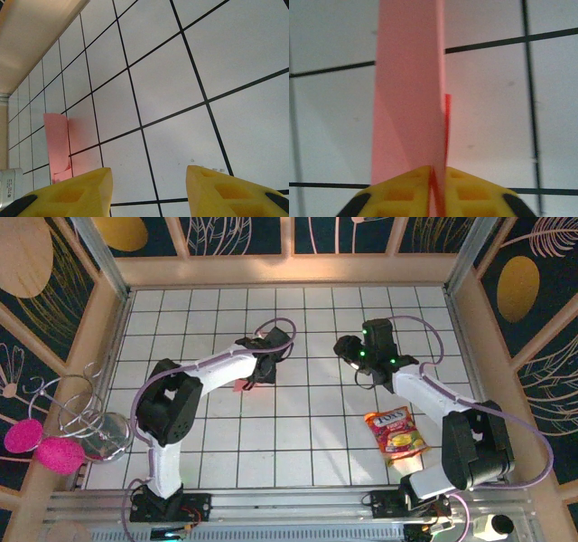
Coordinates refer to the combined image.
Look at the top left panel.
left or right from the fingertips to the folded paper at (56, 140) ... Left
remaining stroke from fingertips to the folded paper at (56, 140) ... 23.1 cm
